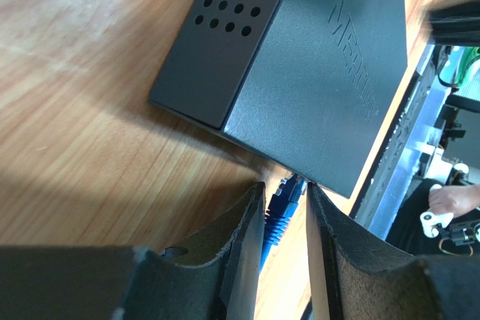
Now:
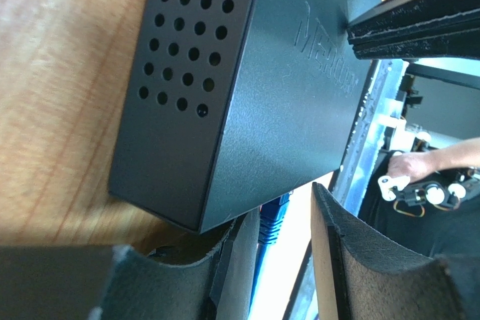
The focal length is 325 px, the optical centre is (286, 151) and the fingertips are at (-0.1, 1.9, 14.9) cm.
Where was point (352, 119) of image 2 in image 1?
[382, 136]
